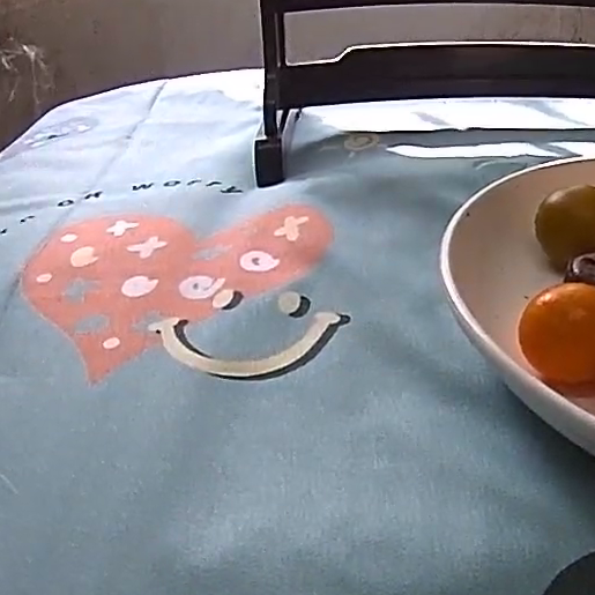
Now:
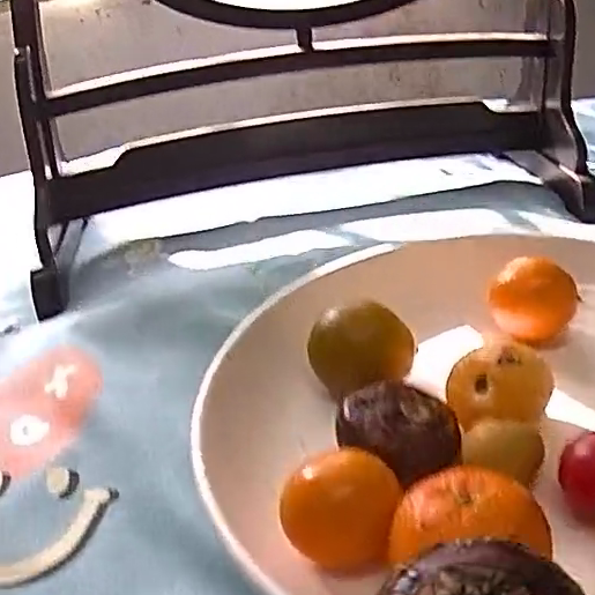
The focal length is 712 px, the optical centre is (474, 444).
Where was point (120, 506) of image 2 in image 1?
[351, 328]
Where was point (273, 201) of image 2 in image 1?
[482, 116]
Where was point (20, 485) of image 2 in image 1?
[251, 303]
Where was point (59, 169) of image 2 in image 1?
[286, 59]
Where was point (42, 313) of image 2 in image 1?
[262, 180]
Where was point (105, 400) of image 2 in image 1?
[336, 247]
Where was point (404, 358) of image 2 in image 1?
out of view
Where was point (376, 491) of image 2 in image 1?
out of view
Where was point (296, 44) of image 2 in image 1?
out of view
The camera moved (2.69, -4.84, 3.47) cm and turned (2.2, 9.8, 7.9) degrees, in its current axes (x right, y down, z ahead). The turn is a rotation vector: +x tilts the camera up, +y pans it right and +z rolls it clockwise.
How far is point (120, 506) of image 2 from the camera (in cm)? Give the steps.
Same point in image 1: (351, 328)
Lens distortion: too large to triangulate
Depth ≈ 23.6 cm
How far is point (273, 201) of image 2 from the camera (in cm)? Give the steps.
Same point in image 1: (482, 116)
Lens distortion: too large to triangulate
Depth ≈ 43.5 cm
